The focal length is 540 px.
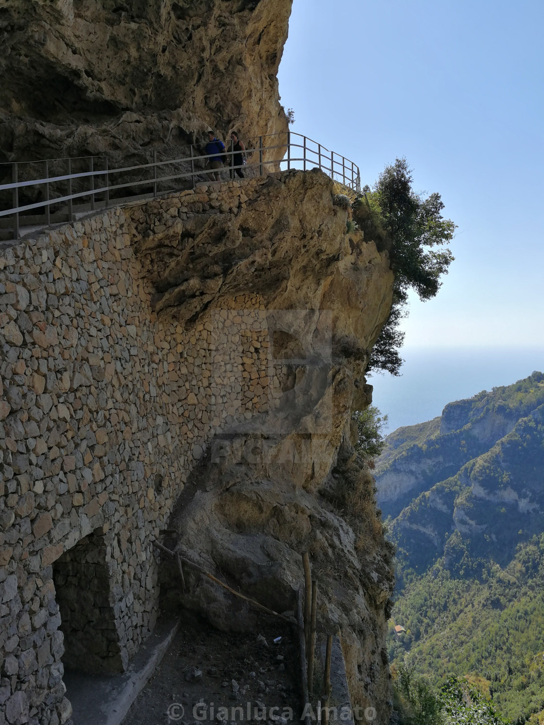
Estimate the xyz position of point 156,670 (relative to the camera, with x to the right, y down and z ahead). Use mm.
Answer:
(-1628, 4329, 7535)

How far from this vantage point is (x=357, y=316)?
16.6 meters

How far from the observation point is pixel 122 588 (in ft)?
24.6

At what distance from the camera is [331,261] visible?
13.3m

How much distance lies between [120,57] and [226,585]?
9.74 m

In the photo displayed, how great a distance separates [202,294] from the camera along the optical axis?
32.6 feet

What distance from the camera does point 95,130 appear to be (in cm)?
981

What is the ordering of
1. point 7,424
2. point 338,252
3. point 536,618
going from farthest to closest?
point 536,618 > point 338,252 > point 7,424

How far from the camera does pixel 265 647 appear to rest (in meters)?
8.12

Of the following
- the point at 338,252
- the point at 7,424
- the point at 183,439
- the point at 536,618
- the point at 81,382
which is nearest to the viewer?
the point at 7,424

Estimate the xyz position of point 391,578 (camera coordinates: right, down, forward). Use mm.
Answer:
(3177, 5758, 14281)

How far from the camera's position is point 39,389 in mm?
5945

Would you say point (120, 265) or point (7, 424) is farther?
point (120, 265)

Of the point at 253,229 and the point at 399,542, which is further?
the point at 399,542

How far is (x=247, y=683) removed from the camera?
741 centimetres

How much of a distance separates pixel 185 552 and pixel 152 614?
1.01 m

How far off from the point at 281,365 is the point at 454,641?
47.0 meters

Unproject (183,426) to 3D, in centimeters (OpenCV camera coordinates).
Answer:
(-167, 120, 1014)

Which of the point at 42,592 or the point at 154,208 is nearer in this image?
the point at 42,592

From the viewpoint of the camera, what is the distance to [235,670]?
7.64 m

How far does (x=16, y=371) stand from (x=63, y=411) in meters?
0.97

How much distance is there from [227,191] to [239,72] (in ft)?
15.5

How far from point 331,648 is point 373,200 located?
16.4 meters
